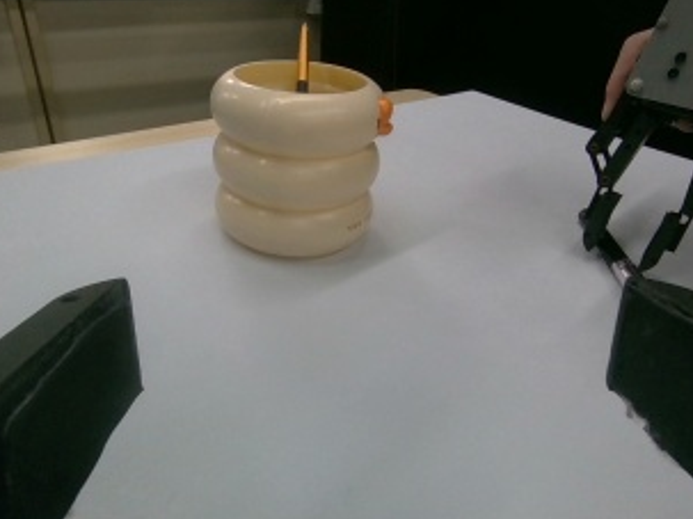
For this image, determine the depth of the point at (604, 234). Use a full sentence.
From the viewpoint of this photo, the point at (604, 234) is 34.8 centimeters away.
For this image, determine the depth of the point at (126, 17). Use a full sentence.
From the viewpoint of this photo, the point at (126, 17) is 136.6 centimeters away.
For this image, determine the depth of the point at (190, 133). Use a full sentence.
From the viewpoint of this photo, the point at (190, 133) is 52.1 centimeters away.
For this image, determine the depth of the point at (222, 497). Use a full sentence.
From the viewpoint of this photo, the point at (222, 497) is 17.3 centimeters away.
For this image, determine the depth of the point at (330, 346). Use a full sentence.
From the viewpoint of this photo, the point at (330, 346) is 24.4 centimeters away.
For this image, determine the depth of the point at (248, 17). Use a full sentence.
From the viewpoint of this photo, the point at (248, 17) is 163.2 centimeters away.
